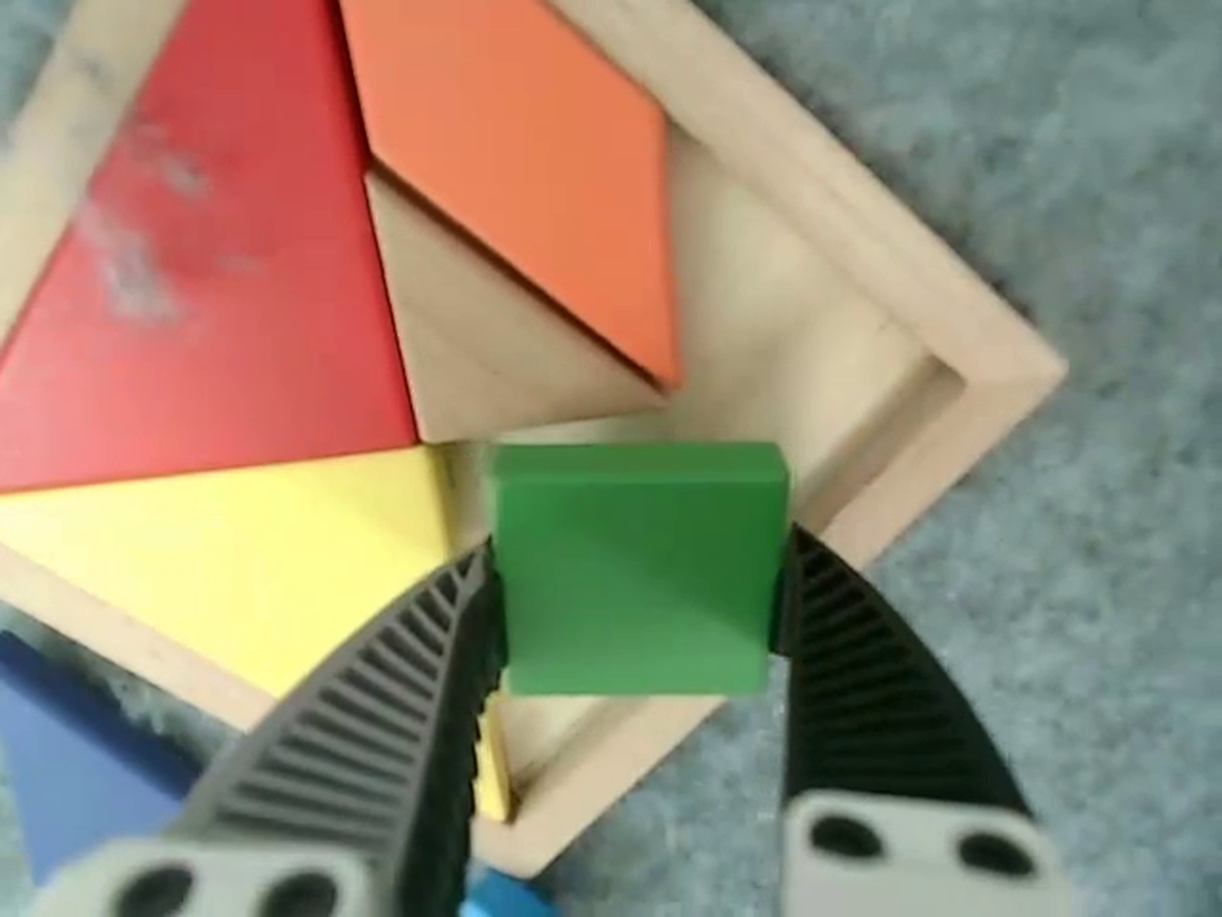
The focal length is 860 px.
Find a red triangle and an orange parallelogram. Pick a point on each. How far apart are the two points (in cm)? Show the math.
Red triangle: pixel (212, 266), depth ≈ 10.9 cm
Orange parallelogram: pixel (526, 153), depth ≈ 10.3 cm
Offset in the image plane ≈ 4.2 cm
Depth offset = 10.9 - 10.3 = 0.6 cm
Distance = sqrt(offset in the image plane^2 + depth offset^2) = sqrt(4.2^2 + 0.6^2) = 4.2 cm
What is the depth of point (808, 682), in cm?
9.4
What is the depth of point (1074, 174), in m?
0.11
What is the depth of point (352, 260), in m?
0.11
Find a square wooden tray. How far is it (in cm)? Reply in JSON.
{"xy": [900, 289], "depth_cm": 11.5}
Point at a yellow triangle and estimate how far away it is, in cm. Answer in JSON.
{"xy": [249, 566], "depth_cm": 12.6}
